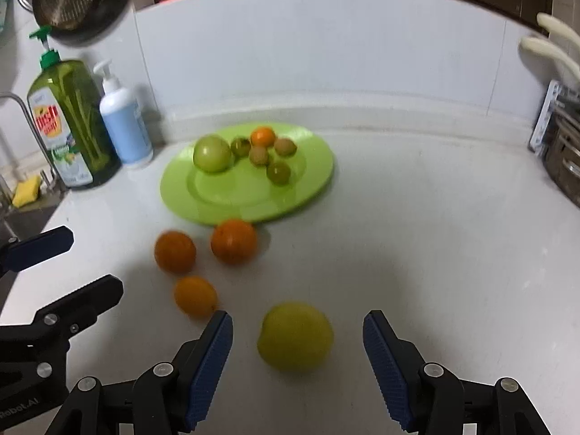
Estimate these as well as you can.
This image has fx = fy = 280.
Q: Which way, left or right, should the green dish-soap bottle be dragged across the image to reach the big yellow-green fruit at <297, 334>?
[A] left
[B] right
A: B
Q: In this image, would the green dish-soap bottle be right or left of the orange at <234, 242>?
[A] left
[B] right
A: A
Q: Please state whether the big yellow-green fruit at <297, 334> is down or up from the green fruit at <212, 151> in the image frame.
[A] up
[B] down
A: B
Q: Is the 100 mm finger gap wide enough to fit the orange at <234, 242>?
[A] Yes
[B] No
A: A
Q: Against the plate at <242, 192>, is the green dish-soap bottle positioned right or left in this shot?
[A] right
[B] left
A: B
Q: pick one, left or right: which side of the green dish-soap bottle is the green fruit at <212, 151> on in the picture?
[A] left
[B] right
A: B
Q: If someone slid the green dish-soap bottle over to the big yellow-green fruit at <297, 334>, would it travel up or down in the frame?
[A] up
[B] down
A: B
Q: I'm curious, is the big yellow-green fruit at <297, 334> wider than 100 mm?
[A] No
[B] Yes
A: A
